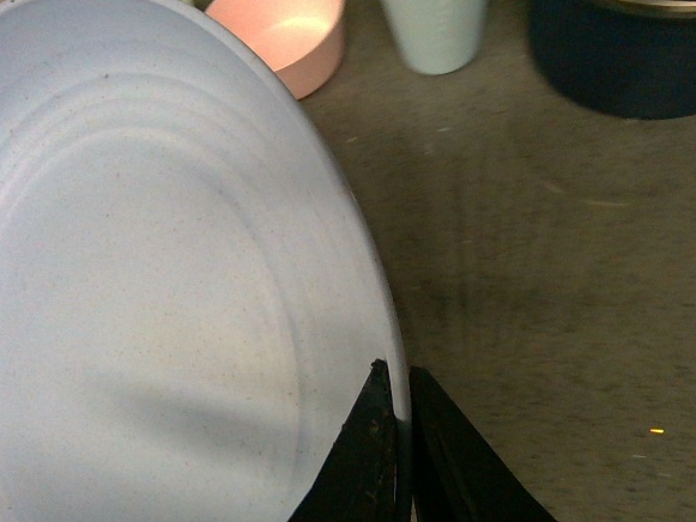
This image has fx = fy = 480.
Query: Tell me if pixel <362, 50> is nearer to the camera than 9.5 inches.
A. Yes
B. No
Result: B. No
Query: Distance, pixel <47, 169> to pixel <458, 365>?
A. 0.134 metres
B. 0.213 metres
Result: B. 0.213 metres
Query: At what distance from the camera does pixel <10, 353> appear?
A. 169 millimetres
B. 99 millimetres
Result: A. 169 millimetres
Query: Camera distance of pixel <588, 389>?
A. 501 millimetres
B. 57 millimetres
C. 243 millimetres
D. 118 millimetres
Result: C. 243 millimetres
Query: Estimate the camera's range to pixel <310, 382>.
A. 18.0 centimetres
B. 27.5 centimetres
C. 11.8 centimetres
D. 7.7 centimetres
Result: C. 11.8 centimetres
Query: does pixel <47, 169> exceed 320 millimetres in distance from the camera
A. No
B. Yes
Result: A. No
